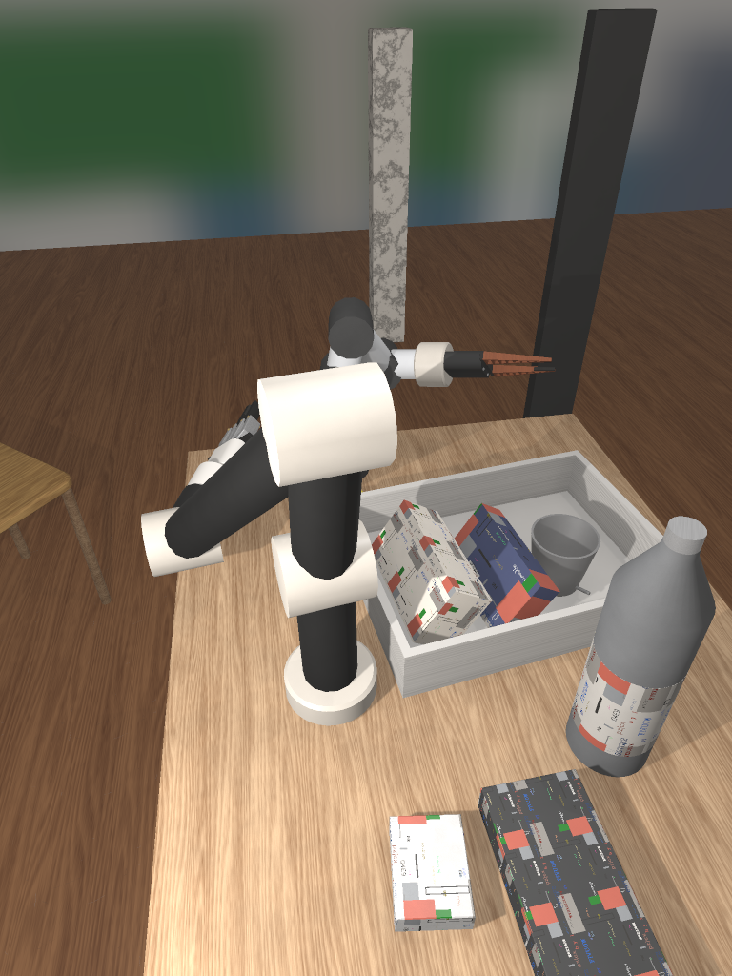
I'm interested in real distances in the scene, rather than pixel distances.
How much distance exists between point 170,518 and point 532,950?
0.587 metres

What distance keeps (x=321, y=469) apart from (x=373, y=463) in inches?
1.62

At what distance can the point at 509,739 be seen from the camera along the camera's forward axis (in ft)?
2.396

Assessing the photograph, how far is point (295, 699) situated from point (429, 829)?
0.199m

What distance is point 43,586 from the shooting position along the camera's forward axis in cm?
203.1

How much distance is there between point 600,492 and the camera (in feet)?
3.236

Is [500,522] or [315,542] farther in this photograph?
[500,522]

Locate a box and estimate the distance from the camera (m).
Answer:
(504, 568), 0.832 m

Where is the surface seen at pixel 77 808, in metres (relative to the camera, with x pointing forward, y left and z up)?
(1.482, 0.651, -0.724)

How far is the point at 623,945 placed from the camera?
543 millimetres

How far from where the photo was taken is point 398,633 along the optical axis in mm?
755

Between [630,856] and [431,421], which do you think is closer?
[630,856]

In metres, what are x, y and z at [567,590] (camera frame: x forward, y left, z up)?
(0.885, -0.272, -0.138)

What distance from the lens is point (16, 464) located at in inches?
69.02

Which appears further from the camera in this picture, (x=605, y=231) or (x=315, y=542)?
(x=605, y=231)

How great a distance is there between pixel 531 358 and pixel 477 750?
0.578 meters

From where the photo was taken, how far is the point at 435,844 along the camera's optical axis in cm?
61.4

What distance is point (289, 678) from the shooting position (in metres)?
0.755
